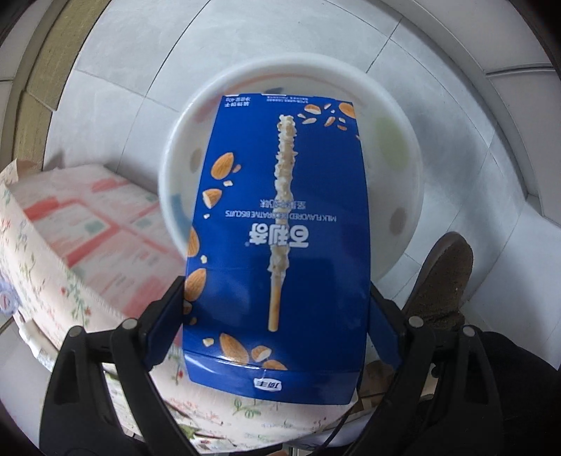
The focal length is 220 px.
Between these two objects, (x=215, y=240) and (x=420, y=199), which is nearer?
(x=215, y=240)

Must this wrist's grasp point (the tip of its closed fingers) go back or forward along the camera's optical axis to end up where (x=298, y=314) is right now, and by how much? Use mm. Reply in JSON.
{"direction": "back", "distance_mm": 45}

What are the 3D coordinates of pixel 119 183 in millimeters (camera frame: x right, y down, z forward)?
(-245, -61, 281)

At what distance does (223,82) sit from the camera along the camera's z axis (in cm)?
11.2

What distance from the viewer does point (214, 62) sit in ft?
0.817

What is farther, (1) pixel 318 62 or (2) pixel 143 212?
(2) pixel 143 212

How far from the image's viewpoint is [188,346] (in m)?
0.085

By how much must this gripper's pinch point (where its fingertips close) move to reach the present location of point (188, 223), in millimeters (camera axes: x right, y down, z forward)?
(-60, -33, 19)

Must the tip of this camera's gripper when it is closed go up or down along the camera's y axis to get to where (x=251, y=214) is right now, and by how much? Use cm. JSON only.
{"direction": "up", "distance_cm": 3.8}

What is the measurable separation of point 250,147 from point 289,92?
92 millimetres

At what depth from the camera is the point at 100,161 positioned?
0.309m

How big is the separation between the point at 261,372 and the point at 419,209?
13.9cm

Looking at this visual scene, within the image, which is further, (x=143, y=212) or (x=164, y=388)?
(x=143, y=212)

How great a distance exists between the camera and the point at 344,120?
0.364 ft

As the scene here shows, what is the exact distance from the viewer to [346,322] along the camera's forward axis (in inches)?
3.25

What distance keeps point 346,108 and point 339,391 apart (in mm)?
155

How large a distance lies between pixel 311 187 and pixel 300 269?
39mm

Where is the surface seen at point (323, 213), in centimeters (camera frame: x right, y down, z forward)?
(2.4, -0.4, 9.7)

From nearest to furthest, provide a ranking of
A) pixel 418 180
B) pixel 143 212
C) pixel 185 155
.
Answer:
pixel 418 180 → pixel 185 155 → pixel 143 212

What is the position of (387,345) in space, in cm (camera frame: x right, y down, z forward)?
(4.6, 4.9, 6.5)

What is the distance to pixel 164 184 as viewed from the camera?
13.2cm

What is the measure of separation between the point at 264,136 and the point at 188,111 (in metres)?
0.055

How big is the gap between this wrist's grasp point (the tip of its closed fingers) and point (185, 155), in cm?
10.1

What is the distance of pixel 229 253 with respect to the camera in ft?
0.313

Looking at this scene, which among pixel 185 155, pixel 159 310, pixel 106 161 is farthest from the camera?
pixel 106 161

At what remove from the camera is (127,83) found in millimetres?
258
